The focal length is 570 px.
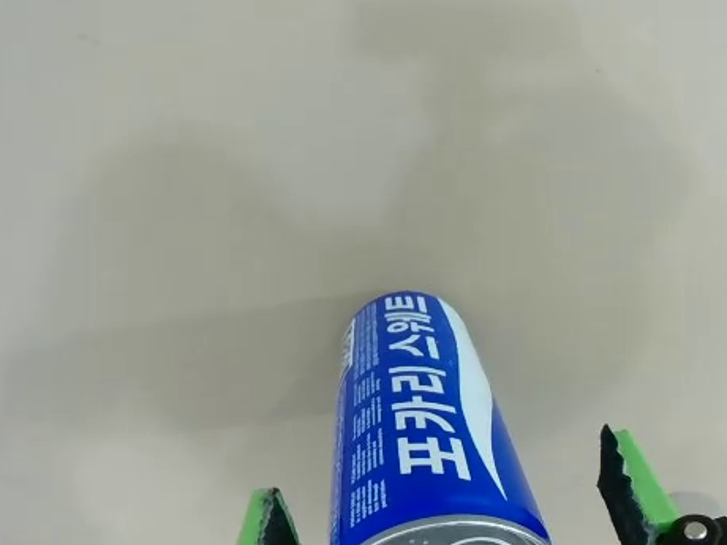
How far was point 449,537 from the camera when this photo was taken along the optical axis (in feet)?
0.30

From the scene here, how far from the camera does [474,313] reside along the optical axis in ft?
0.66

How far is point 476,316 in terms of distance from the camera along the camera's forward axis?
200 mm

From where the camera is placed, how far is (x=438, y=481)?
10.0cm

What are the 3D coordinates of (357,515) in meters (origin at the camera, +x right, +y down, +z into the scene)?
(-0.001, 0.045, 0.100)

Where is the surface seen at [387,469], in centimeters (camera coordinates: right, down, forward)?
(0.4, 3.8, 10.6)

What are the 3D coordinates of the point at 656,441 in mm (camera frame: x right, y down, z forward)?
(135, 77, 232)

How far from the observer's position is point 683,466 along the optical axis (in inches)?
9.47

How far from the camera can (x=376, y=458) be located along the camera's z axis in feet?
0.36

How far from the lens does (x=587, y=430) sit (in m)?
0.22

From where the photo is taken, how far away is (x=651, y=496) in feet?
0.33

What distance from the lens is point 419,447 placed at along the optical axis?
0.360ft
